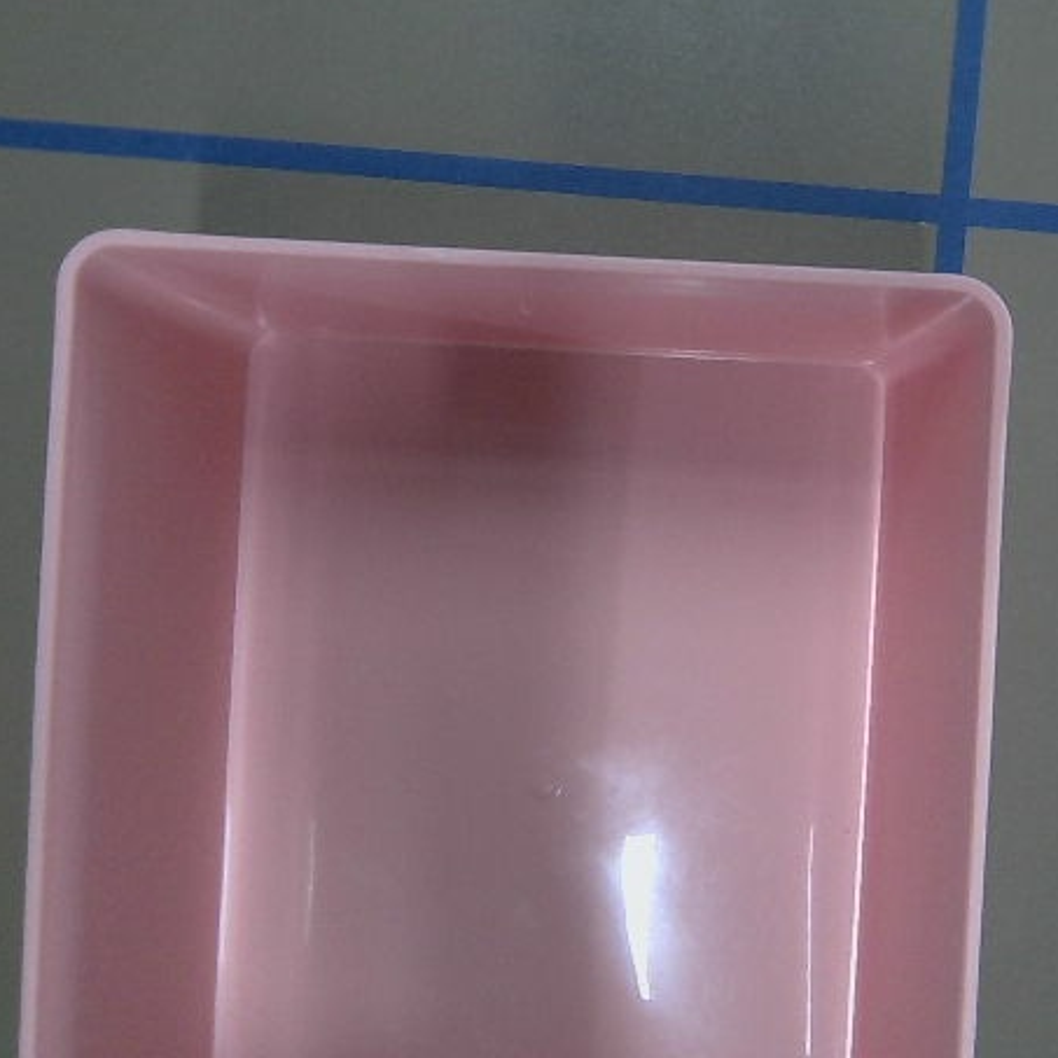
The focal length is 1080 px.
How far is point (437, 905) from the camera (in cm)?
37.8
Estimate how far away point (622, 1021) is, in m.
0.38
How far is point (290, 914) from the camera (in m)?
0.38
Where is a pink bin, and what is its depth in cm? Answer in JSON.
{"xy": [519, 613], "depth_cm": 37.8}
